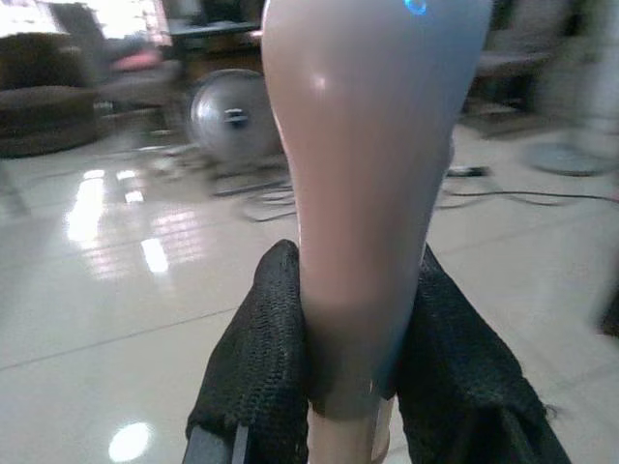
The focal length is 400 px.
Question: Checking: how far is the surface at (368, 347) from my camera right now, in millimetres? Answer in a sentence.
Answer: The surface at (368, 347) has a depth from the camera of 66 millimetres.

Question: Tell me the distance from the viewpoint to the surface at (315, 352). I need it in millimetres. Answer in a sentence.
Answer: The z-distance from the camera to the surface at (315, 352) is 70 millimetres.

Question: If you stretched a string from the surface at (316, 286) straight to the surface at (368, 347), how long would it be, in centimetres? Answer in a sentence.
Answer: Measured point to point, the surface at (316, 286) and the surface at (368, 347) are 1.4 centimetres apart.

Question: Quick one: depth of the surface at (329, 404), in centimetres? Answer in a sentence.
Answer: Seen from the camera, the surface at (329, 404) lies at a depth of 7.7 centimetres.

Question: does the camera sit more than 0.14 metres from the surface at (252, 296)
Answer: no

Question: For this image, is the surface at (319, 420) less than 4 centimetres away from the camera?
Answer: no

